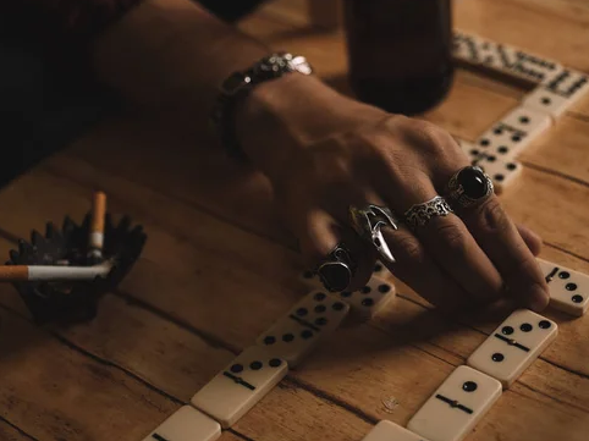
how wide the black ashtray at 75,255 is (centimeters)?
8.0 cm.
I need the length of the silver ring at 374,226. I need it in centimeters.
3.4 cm.
Teleop here, how wide is the silver ring at 374,226 so I can set the jaws (centimeters)?
2.2 cm.
